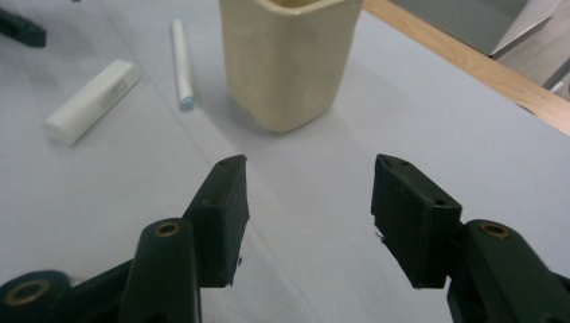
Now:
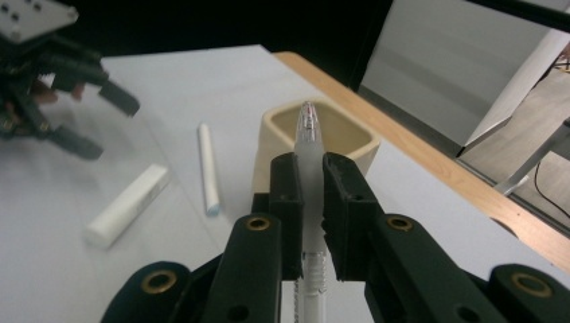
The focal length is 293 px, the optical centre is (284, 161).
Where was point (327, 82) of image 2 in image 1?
out of view
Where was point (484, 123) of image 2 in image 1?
[516, 26]
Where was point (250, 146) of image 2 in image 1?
hidden
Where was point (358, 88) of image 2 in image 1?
out of view
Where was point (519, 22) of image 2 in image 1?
out of view
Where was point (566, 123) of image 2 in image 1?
out of view
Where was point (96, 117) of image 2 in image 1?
[55, 20]
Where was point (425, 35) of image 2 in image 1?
out of view
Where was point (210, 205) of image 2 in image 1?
[182, 97]
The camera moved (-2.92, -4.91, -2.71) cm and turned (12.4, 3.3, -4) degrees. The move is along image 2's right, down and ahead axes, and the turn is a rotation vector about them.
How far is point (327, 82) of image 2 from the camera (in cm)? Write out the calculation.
Same point in image 1: out of view, so can't triangulate
Estimated depth: about 60.1 cm
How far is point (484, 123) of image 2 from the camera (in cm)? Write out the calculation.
Same point in image 1: (516, 26)
Lens distortion: small
Corrected for the turn = (516, 26) rotated by (-12.4, -3.3, 4) degrees = (482, 115)
Shift in y = 115 - 123 = -8 px, too small to triangulate
Estimated depth: about 156.5 cm
